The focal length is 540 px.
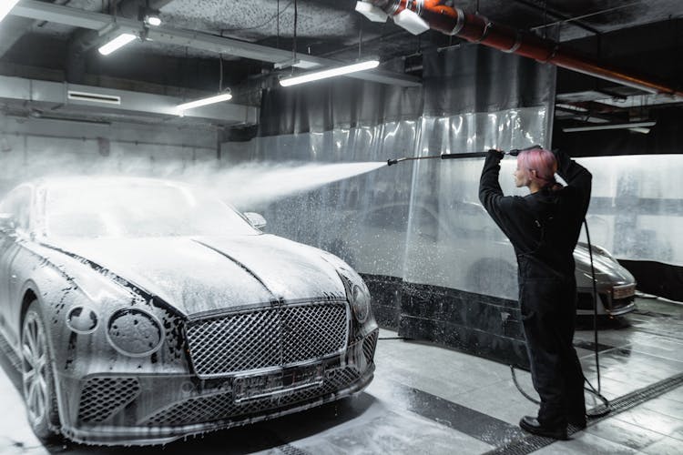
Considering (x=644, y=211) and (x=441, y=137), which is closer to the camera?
(x=441, y=137)

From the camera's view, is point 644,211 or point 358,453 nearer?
point 358,453

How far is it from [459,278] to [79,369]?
3680mm

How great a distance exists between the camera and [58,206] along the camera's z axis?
3.99 metres

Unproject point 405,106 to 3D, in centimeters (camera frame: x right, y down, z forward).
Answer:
(77, -146, 650)

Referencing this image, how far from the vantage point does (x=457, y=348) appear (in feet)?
17.9

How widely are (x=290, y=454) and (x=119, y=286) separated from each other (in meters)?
1.33

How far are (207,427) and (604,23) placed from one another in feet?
18.1

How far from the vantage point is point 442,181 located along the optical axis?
217 inches

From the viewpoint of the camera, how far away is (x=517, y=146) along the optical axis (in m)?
4.93

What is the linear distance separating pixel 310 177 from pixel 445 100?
9.12 ft

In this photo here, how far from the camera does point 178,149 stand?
11016 millimetres

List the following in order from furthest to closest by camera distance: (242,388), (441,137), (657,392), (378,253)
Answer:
(378,253) > (441,137) > (657,392) > (242,388)

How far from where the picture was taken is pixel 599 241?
10.3 m

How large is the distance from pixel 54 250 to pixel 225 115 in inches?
251

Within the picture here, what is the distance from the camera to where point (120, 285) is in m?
2.89

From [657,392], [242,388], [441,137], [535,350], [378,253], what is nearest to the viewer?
[242,388]

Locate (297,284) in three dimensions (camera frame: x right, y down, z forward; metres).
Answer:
(-0.27, 0.34, 3.26)

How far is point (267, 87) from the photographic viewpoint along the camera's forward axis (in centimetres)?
906

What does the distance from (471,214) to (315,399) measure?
2.79 m

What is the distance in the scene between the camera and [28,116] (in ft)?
30.7

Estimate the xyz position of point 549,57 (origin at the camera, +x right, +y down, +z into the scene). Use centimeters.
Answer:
(184, -150, 475)

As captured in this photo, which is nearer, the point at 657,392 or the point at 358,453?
the point at 358,453
